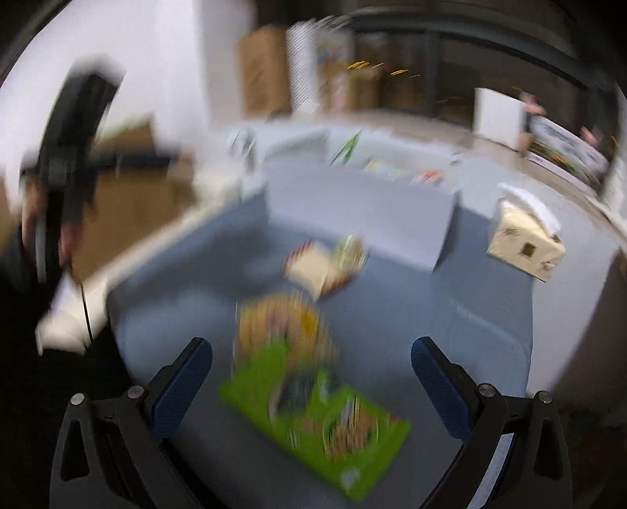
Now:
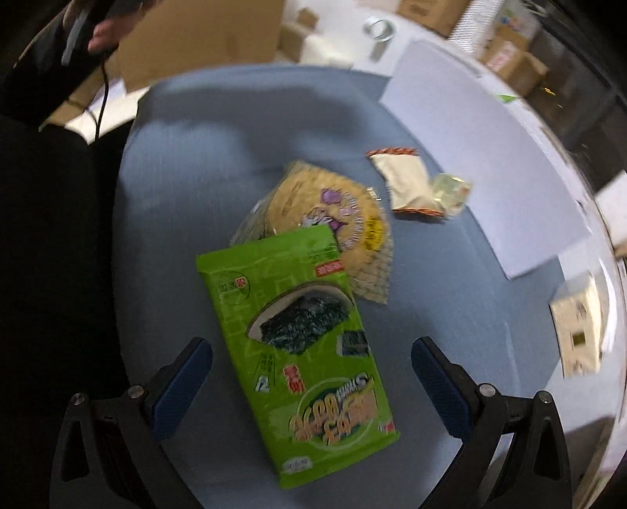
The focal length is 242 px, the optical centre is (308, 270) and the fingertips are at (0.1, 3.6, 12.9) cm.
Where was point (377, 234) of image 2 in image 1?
[311, 322]
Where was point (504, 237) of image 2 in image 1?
[408, 245]
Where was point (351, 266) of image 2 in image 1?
[307, 350]
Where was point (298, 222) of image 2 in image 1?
[262, 343]
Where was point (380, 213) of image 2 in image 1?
[307, 307]
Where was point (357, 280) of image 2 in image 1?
[315, 356]
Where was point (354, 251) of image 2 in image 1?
[303, 340]
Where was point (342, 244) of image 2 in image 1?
[294, 340]
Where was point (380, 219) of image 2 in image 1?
[309, 311]
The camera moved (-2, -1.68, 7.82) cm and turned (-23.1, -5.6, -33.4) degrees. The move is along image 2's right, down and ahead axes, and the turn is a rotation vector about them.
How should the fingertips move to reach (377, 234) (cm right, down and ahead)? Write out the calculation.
Same point in image 1: (311, 322)
Lens distortion: small
With the camera's turn undone = (311, 322) rotated by (23.1, 5.6, 33.4) degrees = (333, 228)
Shift in x = 333 - 377 = -44 px
Pixels from centre = 333 - 308 = 25 px
Depth = (focal length · move right - pixels from centre · move ahead) / shift = (242 · (-2) - 25 · 7.82) / (-44) = (-484 - 195.5) / (-44) = -679.5 / (-44) = 15.4 cm
Right of the camera = (x - centre x) · depth / focal length = (377 - 308) · 15.4 / 242 = 4.4 cm
Down from the camera = (y - centre y) · depth / focal length = (234 - 270) · 15.4 / 242 = -2.3 cm
Offset = (right, down, depth) - fingertips = (4.4, -2.3, 15.4) - (0.1, 3.6, 12.9) = (4.3, -5.9, 2.5) cm
Between the fingers? no
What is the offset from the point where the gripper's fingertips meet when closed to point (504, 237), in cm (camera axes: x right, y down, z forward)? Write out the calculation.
Same point in image 1: (408, 245)
Lens distortion: too large to triangulate
Depth ≈ 18.3 cm
Right of the camera ≈ 19.8 cm
Down from the camera ≈ -3.4 cm
Offset = (right, down, depth) - fingertips = (19.8, -3.4, 18.3) - (0.1, 3.6, 12.9) = (19.7, -7.0, 5.4) cm
Between the fingers? no
